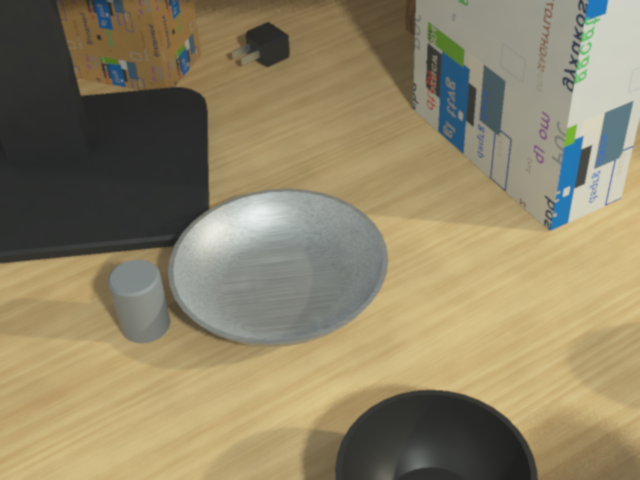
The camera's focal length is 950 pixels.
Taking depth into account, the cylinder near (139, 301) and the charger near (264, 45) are 288 millimetres apart.
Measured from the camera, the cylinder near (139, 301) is 526 millimetres away.
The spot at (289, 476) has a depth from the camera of 482 millimetres.
